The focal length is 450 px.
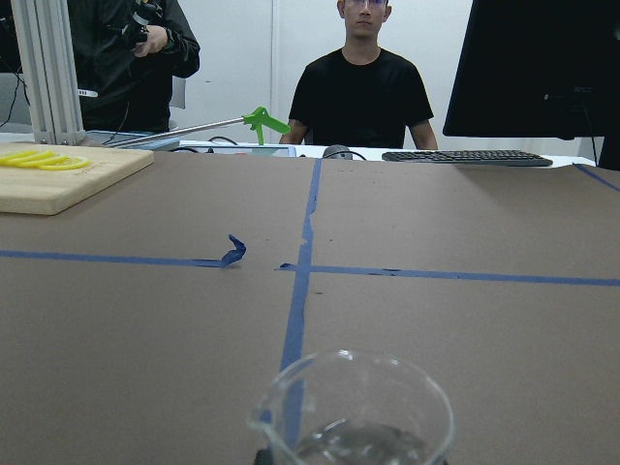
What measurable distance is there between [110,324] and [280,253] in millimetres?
141

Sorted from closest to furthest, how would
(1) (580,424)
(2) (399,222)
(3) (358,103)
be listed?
(1) (580,424) < (2) (399,222) < (3) (358,103)

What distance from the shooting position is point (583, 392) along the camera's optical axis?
21.9cm

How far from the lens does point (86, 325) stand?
0.840 ft

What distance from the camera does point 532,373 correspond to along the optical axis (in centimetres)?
23.1

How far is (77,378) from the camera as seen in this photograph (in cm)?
21.4

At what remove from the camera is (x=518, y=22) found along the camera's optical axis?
687 millimetres

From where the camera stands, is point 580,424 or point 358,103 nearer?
point 580,424

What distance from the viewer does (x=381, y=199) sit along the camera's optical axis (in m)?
0.51

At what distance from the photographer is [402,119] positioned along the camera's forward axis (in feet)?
5.80

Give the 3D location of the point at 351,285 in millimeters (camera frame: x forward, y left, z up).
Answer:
(315, -28, -38)

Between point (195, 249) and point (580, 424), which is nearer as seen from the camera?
point (580, 424)

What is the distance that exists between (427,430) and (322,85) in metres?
1.68

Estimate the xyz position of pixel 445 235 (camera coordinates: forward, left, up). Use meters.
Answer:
(0.412, -0.123, -0.005)

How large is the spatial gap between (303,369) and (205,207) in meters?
0.28

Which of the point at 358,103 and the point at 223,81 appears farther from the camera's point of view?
the point at 223,81

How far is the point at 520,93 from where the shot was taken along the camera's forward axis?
747 millimetres

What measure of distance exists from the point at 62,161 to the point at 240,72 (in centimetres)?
212.1

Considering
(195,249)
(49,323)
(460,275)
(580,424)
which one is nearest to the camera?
(580,424)

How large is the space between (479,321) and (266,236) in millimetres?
190

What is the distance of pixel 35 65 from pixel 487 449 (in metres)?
0.73

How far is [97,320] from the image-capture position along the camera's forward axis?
0.855ft

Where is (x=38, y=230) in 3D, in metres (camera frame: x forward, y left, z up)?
(0.385, 0.235, 0.001)
